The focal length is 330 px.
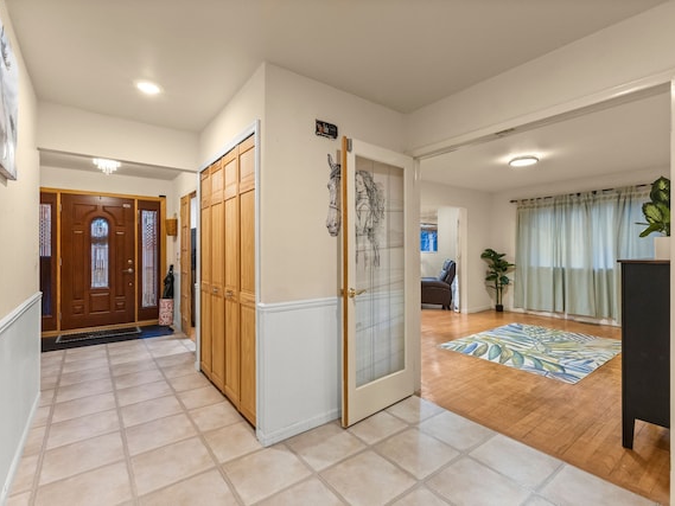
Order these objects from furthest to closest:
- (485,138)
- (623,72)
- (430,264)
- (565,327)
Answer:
(430,264) → (565,327) → (485,138) → (623,72)

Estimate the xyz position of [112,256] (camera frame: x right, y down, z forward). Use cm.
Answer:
(-350, 6, 523)

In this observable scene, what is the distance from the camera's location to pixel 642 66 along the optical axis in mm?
1618

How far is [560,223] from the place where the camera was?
572 centimetres

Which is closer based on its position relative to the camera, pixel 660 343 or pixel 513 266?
pixel 660 343

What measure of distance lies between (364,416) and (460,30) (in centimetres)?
257

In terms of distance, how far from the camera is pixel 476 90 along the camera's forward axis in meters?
2.37

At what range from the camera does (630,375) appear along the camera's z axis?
1971 mm

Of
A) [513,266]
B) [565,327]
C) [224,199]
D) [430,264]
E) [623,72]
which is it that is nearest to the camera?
[623,72]

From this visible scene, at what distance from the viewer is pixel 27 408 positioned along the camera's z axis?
90.7 inches

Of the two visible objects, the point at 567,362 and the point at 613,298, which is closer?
the point at 567,362

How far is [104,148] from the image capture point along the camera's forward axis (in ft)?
9.87

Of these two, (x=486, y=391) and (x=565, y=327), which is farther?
(x=565, y=327)

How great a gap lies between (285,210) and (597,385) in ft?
10.5

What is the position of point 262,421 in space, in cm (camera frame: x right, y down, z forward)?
(-48, 108, 213)

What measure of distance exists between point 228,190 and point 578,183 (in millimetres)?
5751

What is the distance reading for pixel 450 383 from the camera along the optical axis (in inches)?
120

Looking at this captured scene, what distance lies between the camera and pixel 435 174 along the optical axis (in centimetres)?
529

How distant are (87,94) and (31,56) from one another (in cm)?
48

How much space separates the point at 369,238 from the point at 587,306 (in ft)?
16.3

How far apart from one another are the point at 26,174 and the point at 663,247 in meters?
4.18

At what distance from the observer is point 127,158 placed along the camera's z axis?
311cm

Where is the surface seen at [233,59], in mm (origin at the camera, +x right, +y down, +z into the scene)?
(-670, -1247, 2143)
